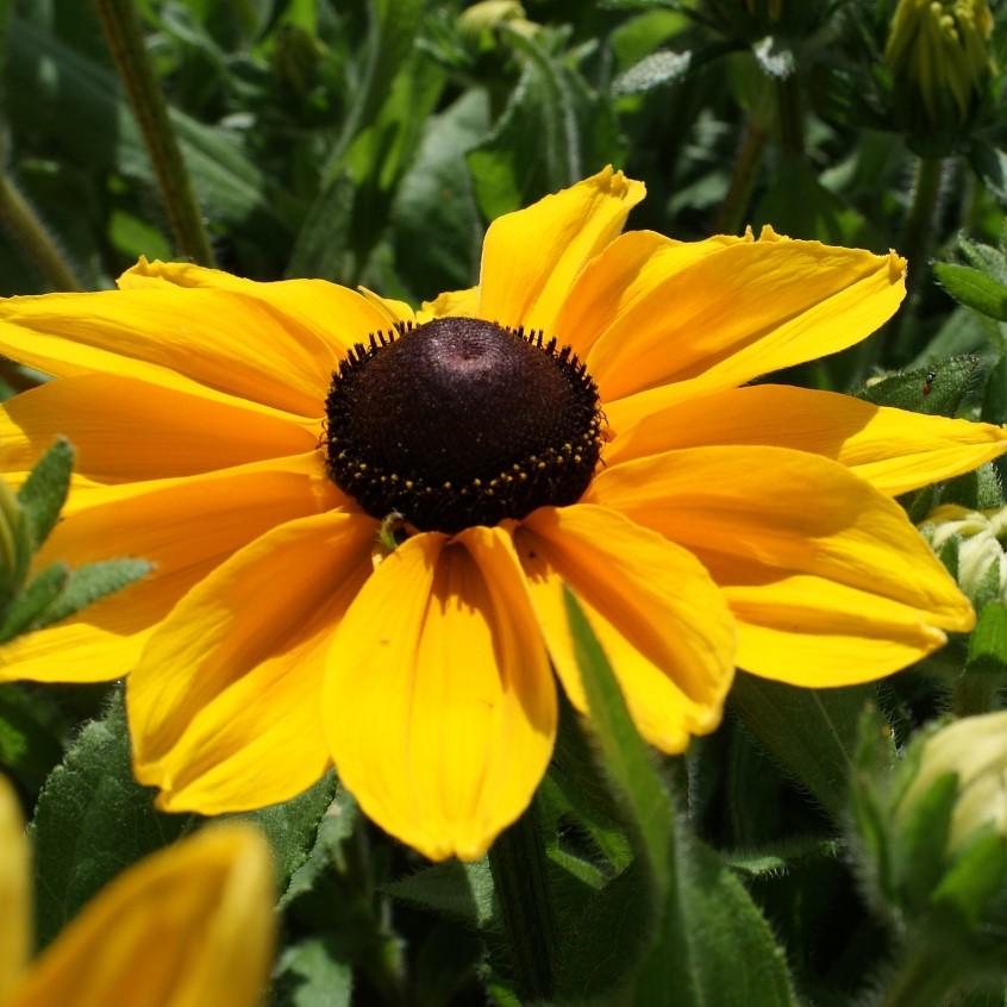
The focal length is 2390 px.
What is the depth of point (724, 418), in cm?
20.2
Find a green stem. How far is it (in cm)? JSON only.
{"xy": [918, 245], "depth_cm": 28.5}
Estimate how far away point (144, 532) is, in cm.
19.6
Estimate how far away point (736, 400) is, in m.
0.201
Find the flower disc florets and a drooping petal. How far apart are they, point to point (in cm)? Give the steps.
Flower disc florets: pixel (461, 425), depth ≈ 19.9 cm
Drooping petal: pixel (796, 557), depth ≈ 18.9 cm
Offset across the image ≈ 2.9 cm
Depth offset = 19.9 − 18.9 = 1.0 cm
Total distance = √(offset across the image² + depth offset²) = √(2.9² + 1.0²) = 3.1 cm
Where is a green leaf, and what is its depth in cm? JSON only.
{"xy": [93, 823], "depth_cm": 19.4}
